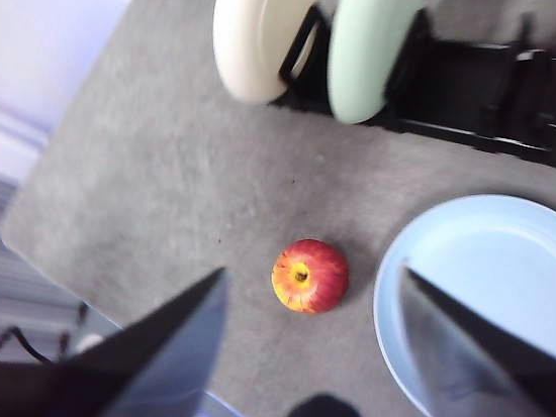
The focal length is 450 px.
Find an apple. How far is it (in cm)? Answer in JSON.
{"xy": [310, 270], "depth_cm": 43.2}
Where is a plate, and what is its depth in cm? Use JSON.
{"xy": [507, 256], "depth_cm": 41.4}
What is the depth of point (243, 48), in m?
0.454
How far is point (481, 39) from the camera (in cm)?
50.5
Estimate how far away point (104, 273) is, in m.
0.648
